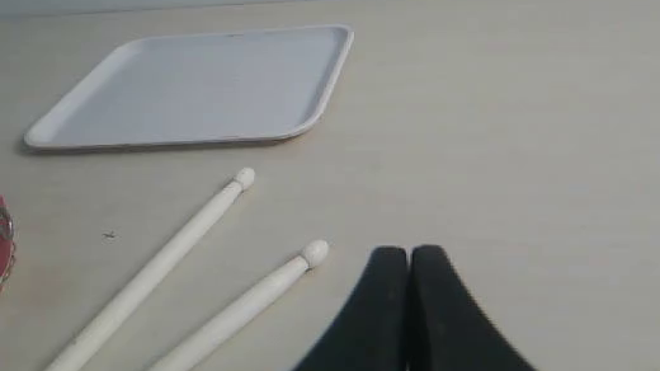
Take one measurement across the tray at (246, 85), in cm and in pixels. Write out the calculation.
True size ≈ 26.7 cm
Opposite edges: (61, 99), (336, 81)
Size in pixels = sqrt((336 - 61)^2 + (99 - 81)^2) = 276 px
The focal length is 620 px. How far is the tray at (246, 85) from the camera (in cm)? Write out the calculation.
Distance = focal length * true size / size in pixels = 620 * 26.7 / 276 = 60.0 cm
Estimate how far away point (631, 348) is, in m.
0.30
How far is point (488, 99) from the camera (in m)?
0.50
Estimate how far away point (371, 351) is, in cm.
8.0
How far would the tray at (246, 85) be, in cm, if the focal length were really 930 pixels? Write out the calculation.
Distance = focal length * true size / size in pixels = 930 * 26.7 / 276 = 90.0 cm
